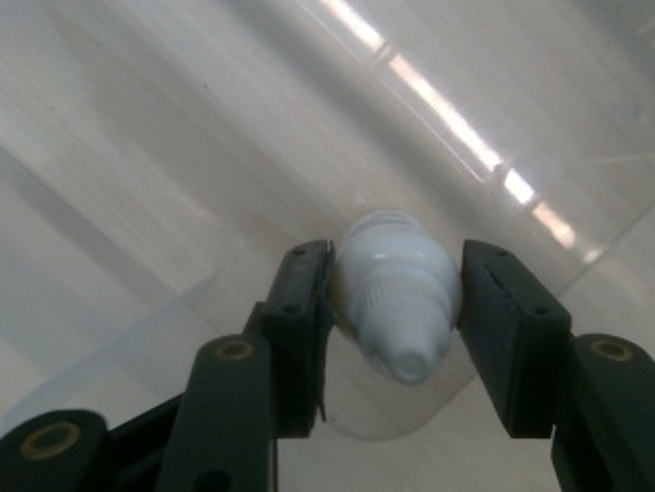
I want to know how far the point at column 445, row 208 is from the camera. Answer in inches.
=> 5.9
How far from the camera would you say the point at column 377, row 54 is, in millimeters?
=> 142
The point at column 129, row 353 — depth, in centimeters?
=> 17.0
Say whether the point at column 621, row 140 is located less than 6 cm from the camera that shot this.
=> nope
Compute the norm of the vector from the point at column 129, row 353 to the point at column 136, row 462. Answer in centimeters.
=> 11.7
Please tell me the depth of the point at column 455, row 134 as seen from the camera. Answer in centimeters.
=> 14.5
